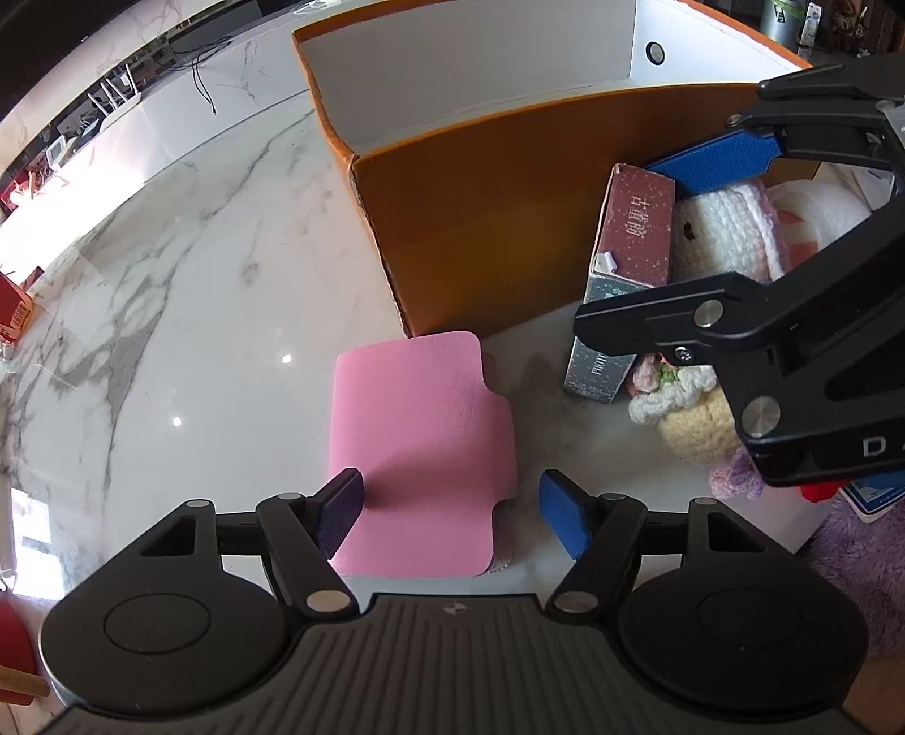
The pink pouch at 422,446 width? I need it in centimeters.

7.6cm.

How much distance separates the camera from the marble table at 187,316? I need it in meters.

0.246m.

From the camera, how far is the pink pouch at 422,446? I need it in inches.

6.2in.

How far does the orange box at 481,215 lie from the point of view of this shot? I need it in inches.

5.4in.

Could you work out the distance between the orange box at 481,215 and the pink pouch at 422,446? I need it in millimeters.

87mm.

